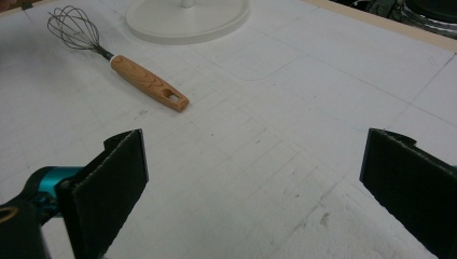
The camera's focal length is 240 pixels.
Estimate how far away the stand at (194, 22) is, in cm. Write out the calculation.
True size ≈ 18.9 cm
Edge pixels: (125, 22), (244, 22)
Size in pixels = 244 - 125 = 119 px
Distance from the camera = focal length × true size / size in pixels = 240 × 18.9 / 119 = 38.1 cm
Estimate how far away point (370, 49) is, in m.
0.304
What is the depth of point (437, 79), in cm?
25.8
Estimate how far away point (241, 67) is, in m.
0.294
